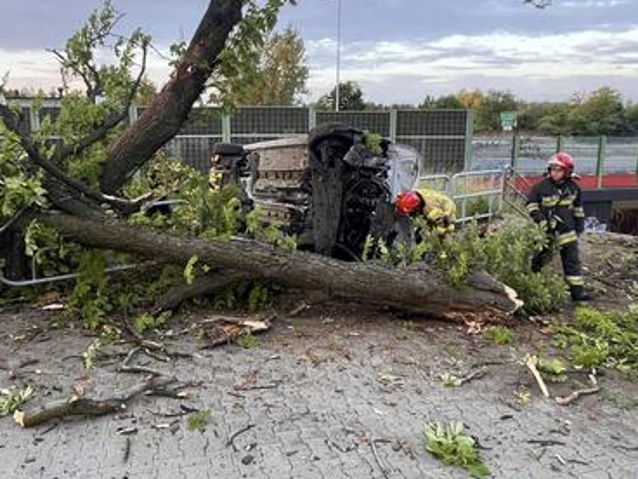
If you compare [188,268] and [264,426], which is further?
[188,268]

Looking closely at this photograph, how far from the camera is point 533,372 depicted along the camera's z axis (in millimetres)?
4034

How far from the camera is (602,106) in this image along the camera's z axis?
48.9 metres

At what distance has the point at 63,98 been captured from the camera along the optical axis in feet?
18.4

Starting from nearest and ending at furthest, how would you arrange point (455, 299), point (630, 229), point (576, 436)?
point (576, 436) < point (455, 299) < point (630, 229)

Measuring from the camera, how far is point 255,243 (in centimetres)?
496

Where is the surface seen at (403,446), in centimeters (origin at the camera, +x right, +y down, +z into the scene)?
(44, 109, 307)

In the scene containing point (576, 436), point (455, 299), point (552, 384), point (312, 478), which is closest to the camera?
point (312, 478)

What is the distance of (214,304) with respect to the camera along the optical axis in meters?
5.24

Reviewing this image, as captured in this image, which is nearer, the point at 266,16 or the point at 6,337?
the point at 6,337

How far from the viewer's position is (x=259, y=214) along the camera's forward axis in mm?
5131

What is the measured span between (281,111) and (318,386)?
44.0ft

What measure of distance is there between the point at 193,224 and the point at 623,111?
52770 mm

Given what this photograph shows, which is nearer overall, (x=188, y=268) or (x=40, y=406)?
(x=40, y=406)

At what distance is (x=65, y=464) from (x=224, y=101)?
4.26 meters

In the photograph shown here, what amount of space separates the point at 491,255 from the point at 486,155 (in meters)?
13.7

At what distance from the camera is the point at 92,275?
4929mm

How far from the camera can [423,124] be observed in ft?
58.3

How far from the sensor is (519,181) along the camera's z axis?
16378 mm

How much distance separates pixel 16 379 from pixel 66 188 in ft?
5.81

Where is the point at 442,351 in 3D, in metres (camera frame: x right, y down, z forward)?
(0.95, 0.86, 4.50)

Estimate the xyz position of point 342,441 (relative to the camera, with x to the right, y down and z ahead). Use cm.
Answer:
(12, 108, 310)

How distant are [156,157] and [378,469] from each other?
4.44 m
